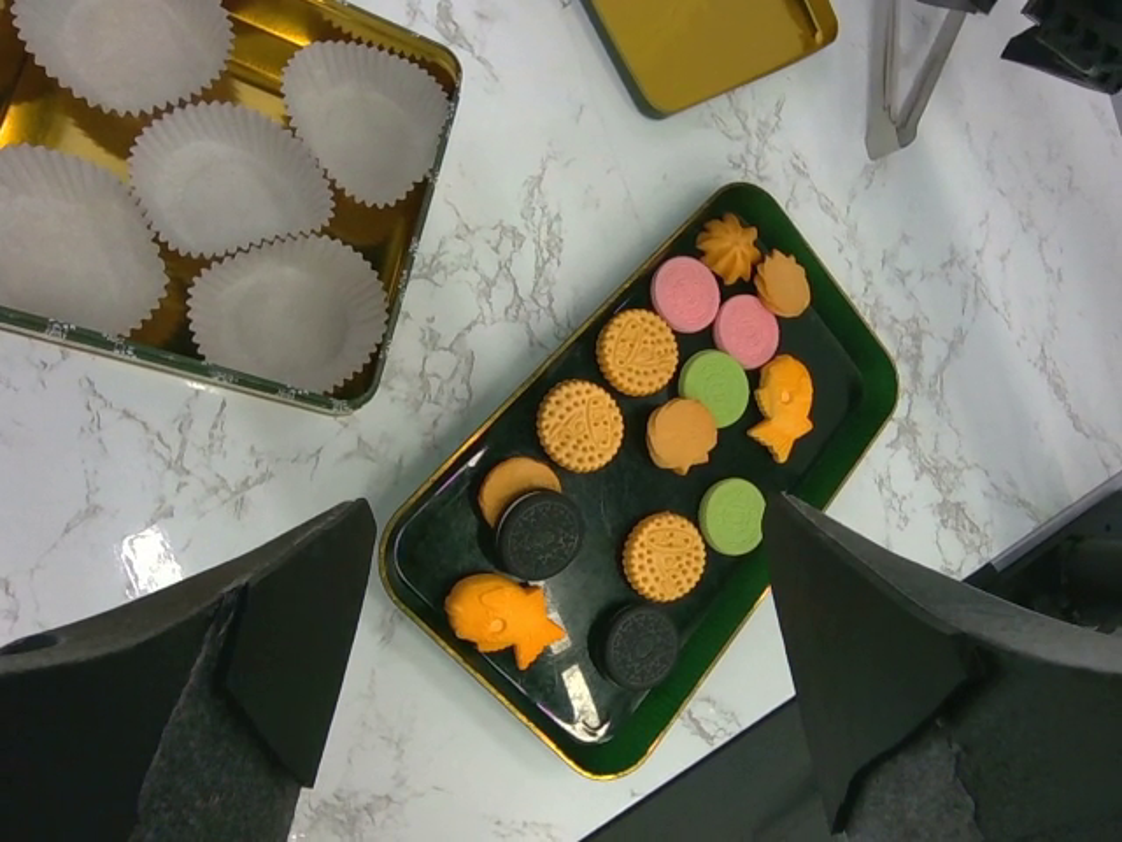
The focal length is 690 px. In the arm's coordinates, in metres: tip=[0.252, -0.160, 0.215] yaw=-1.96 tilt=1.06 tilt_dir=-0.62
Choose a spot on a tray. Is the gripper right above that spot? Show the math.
Tray: pixel (430, 553)
Spot straight below the gripper: (415, 512)
Offset right in the image ≈ 0.009 m
Offset up in the image ≈ -0.020 m
Image right, in the arm's axes = (cos(yaw), sin(yaw)) = (cos(-1.96), sin(-1.96)) = (-0.379, -0.925)
Image up, in the arm's axes = (-sin(yaw), cos(yaw)) = (0.925, -0.379)
Move = offset right × image right + offset up × image up = 0.009 × (-0.379, -0.925) + (-0.020) × (0.925, -0.379) = (-0.022, -0.001) m
New position = tip + move = (0.252, -0.160) + (-0.022, -0.001) = (0.230, -0.161) m
Distance to move = √((-0.022)² + (-0.001)²) = 0.022 m
Lined up (within 0.02 m)? 0.022 ≥ 0.02, so no
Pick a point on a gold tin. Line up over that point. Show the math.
Gold tin: pixel (360, 225)
Spot straight below the gripper: (415, 512)
Offset right in the image ≈ -0.032 m
Offset up in the image ≈ 0.127 m
Image right, in the arm's axes = (cos(yaw), sin(yaw)) = (cos(-1.96), sin(-1.96)) = (-0.379, -0.925)
Image up, in the arm's axes = (-sin(yaw), cos(yaw)) = (0.925, -0.379)
Move = offset right × image right + offset up × image up = -0.032 × (-0.379, -0.925) + 0.127 × (0.925, -0.379) = (0.130, -0.019) m
New position = tip + move = (0.252, -0.160) + (0.130, -0.019) = (0.382, -0.179) m
Distance to move = √(0.130² + (-0.019)²) = 0.131 m
Lined up already (within 0.02 m)? 0.131 ≥ 0.02, so no
